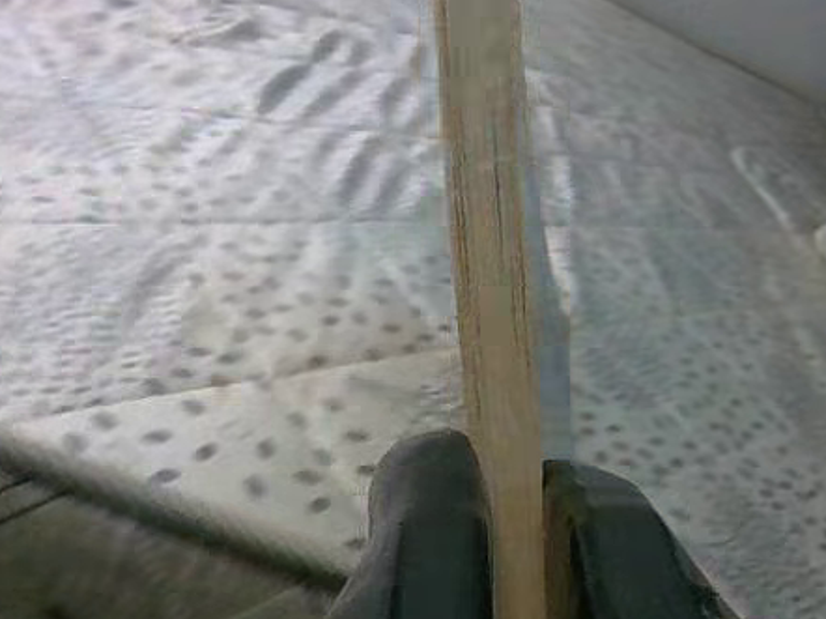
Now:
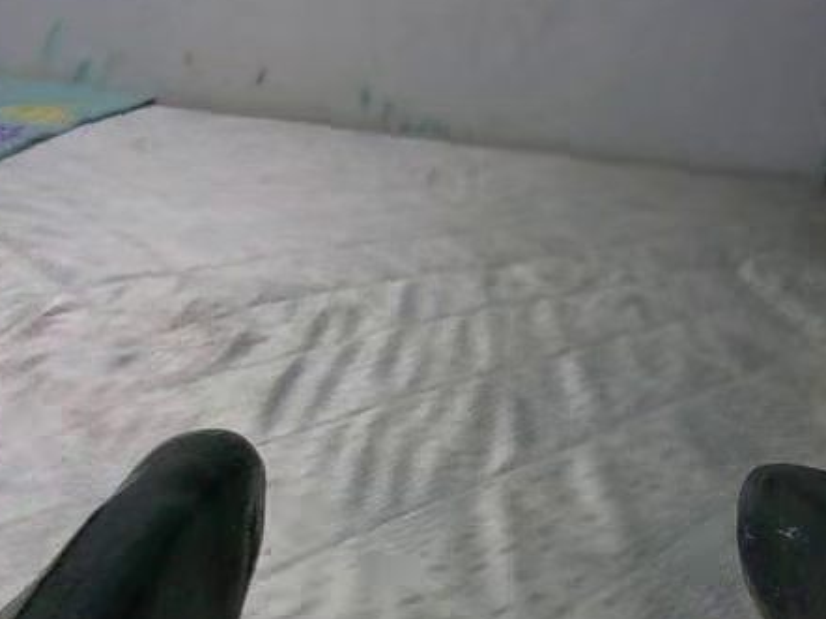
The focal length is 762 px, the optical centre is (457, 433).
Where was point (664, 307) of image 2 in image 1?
[655, 153]
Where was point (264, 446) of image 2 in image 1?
[259, 123]
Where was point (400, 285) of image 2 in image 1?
[413, 41]
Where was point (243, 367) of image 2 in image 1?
[244, 51]
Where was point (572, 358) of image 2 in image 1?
[565, 160]
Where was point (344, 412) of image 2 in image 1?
[342, 124]
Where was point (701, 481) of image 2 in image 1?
[654, 290]
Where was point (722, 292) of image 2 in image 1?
[710, 161]
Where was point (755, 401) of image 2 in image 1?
[716, 251]
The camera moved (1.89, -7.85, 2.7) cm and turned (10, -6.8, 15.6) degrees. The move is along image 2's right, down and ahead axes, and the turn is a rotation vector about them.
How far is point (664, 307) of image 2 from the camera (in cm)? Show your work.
Match in image 1: (655, 153)
Lens distortion: small
Without the rotation = (655, 153) rotated by (-10, 6.8, -15.6) degrees = (676, 235)
Disparity in y = 235 - 307 = -72 px
Pixels from centre = 235 - 433 = -198 px
Depth = (focal length * move down - pixels from centre * move ahead) / disparity = (762 * (-7.85) - (-198) * 2.7) / (-72) = (-5981.7 - (-534.6)) / (-72) = -5447.1 / (-72) = 75.7 cm
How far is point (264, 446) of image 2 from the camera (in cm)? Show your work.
Match in image 1: (259, 123)
Lens distortion: small
Without the rotation = (259, 123) rotated by (-10, 6.8, -15.6) degrees = (306, 321)
Disparity in y = 321 - 446 = -125 px
Pixels from centre = 321 - 433 = -112 px
Depth = (focal length * move down - pixels from centre * move ahead) / disparity = (762 * (-7.85) - (-112) * 2.7) / (-125) = (-5981.7 - (-302.4)) / (-125) = -5679.3 / (-125) = 45.4 cm
